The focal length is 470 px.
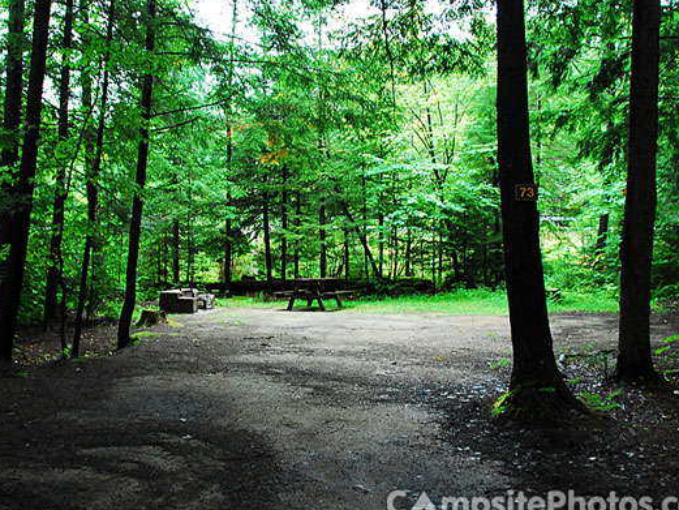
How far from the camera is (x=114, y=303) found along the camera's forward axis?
11058mm

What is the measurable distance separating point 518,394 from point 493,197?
1506 centimetres

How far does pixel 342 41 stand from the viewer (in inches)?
247

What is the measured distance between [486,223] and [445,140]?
12.7ft

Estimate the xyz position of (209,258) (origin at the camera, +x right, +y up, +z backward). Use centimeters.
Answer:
(-662, -19, -2339)

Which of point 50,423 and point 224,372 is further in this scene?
point 224,372

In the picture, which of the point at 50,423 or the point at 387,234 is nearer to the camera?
the point at 50,423

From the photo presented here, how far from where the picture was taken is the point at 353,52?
631 cm

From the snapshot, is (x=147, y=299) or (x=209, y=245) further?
(x=209, y=245)

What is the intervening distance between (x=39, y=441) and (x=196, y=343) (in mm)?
4679

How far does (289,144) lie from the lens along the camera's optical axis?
888cm

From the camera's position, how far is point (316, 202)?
66.5 ft

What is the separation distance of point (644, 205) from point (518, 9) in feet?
7.57

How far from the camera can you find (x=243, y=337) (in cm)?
908

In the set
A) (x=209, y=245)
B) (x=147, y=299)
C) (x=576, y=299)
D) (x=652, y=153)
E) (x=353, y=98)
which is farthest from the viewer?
(x=209, y=245)

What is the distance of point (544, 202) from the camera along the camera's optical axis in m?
20.0

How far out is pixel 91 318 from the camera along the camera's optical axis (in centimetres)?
1050

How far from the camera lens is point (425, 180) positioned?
19.2m

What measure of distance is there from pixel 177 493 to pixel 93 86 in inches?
240

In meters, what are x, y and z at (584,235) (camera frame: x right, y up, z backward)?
(12.27, 1.02, -25.41)

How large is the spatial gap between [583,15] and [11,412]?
8.01 metres

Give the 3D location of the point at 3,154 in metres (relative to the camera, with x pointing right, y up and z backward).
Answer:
(-5.43, 1.62, -7.08)

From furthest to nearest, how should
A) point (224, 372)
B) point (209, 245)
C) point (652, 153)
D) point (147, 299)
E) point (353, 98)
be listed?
point (209, 245)
point (147, 299)
point (353, 98)
point (224, 372)
point (652, 153)
